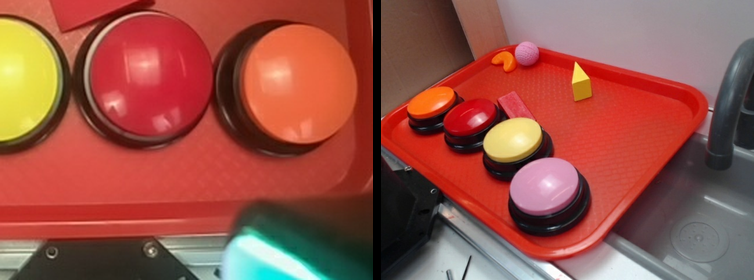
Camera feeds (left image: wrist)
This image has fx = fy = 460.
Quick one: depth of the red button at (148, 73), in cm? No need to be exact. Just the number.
27
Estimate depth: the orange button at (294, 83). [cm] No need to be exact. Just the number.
29
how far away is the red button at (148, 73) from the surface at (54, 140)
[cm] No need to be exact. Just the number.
7
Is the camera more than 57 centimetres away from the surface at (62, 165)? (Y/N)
N
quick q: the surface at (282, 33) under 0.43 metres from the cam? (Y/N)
Y
